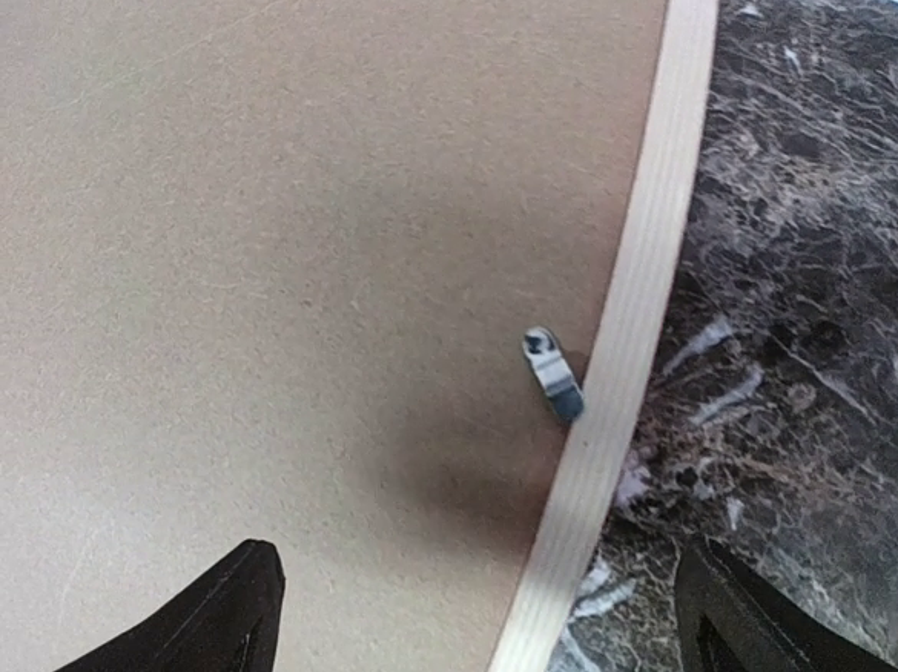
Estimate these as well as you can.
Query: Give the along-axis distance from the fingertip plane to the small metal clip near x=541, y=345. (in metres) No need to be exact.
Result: 0.06
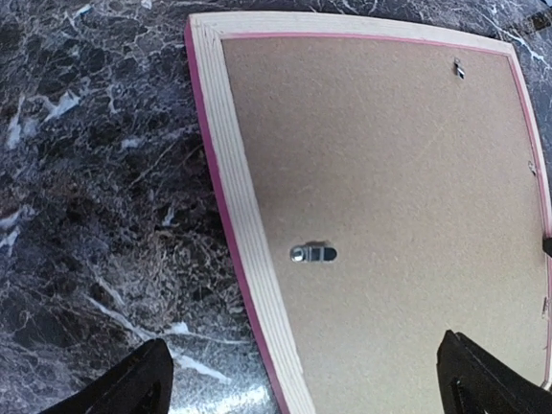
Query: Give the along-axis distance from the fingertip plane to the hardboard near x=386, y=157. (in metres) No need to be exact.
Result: 0.12
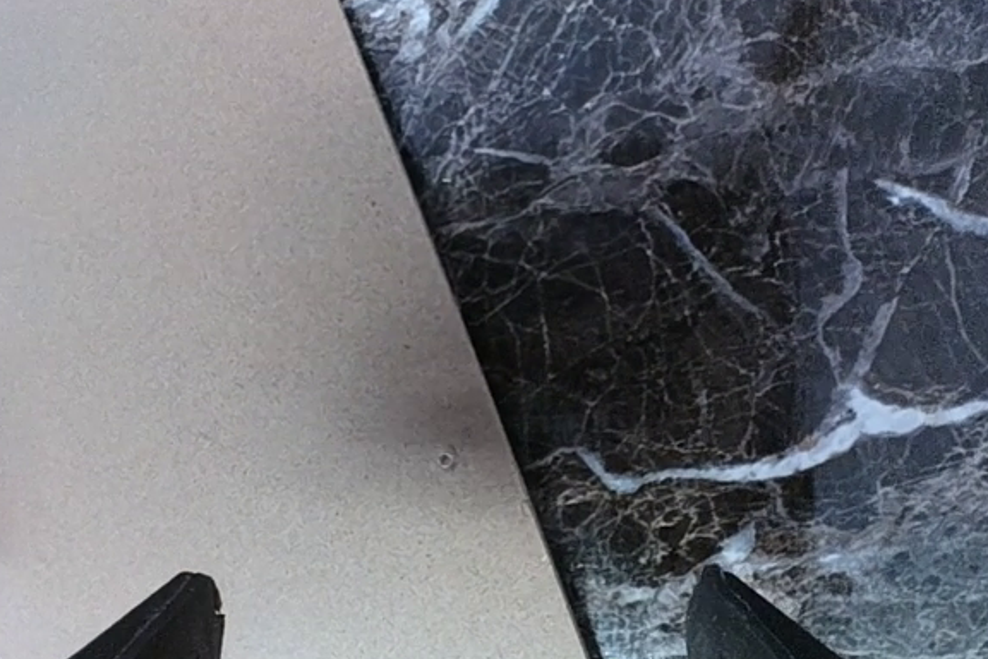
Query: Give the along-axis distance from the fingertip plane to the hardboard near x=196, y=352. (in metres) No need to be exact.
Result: 0.07
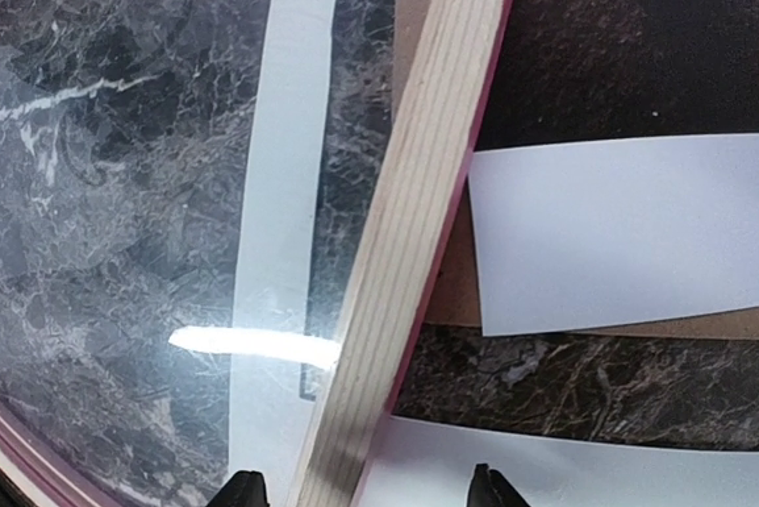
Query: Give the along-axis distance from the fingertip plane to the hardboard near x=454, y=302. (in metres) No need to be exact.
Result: 0.04
